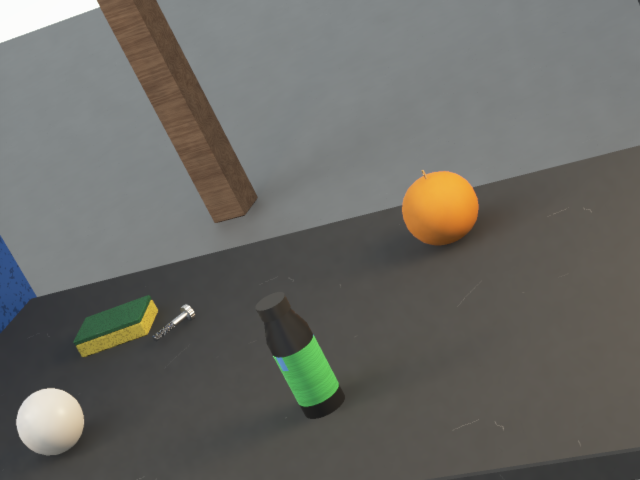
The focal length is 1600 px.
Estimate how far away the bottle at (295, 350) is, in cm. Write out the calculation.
Physical size: about 12.6 cm
Edges: (267, 296), (329, 413)
Size in the image = sqrt((329 - 267)^2 + (413 - 296)^2) = 132 px
Distance = focal length * physical size / size in the image = 1600 * 12.6 / 132 = 152.7 cm
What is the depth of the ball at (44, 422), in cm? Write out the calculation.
Physical size: about 6.7 cm
Edges: (17, 422), (83, 422)
Size in the image = 83 - 17 = 66 px
Distance = focal length * physical size / size in the image = 1600 * 6.7 / 66 = 162.4 cm
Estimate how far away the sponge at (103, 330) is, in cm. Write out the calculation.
Physical size: about 10.3 cm
Edges: (74, 341), (157, 311)
Size in the image = sqrt((157 - 74)^2 + (341 - 311)^2) = 88 px
Distance = focal length * physical size / size in the image = 1600 * 10.3 / 88 = 187.3 cm
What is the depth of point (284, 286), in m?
1.80
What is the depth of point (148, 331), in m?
1.85
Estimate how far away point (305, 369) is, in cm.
147.4
